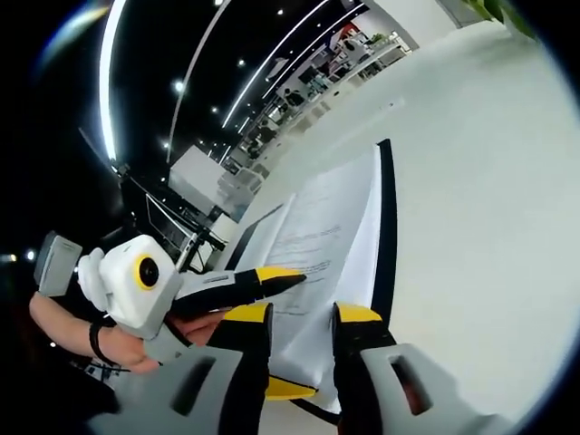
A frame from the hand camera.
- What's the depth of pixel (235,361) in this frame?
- 0.052 metres
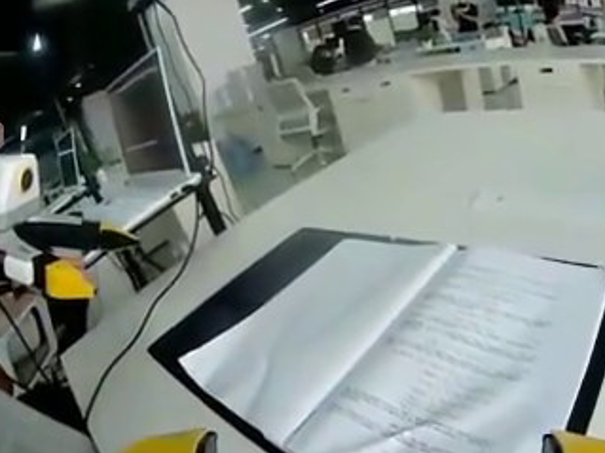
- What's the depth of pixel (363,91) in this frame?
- 2.800 metres
